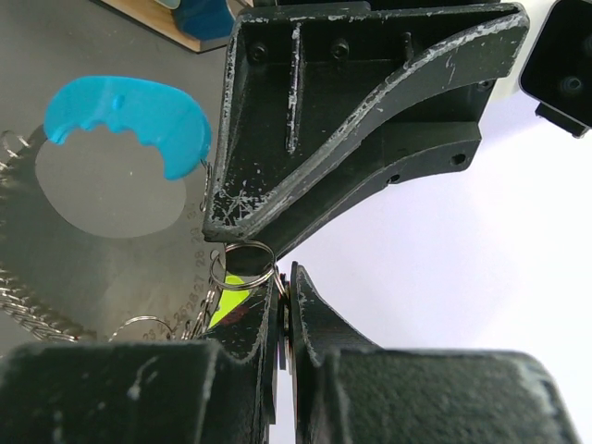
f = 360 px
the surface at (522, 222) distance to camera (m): 0.699
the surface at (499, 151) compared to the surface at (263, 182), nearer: surface at (263, 182)
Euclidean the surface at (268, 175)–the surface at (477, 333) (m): 0.683
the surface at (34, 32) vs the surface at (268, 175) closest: surface at (268, 175)
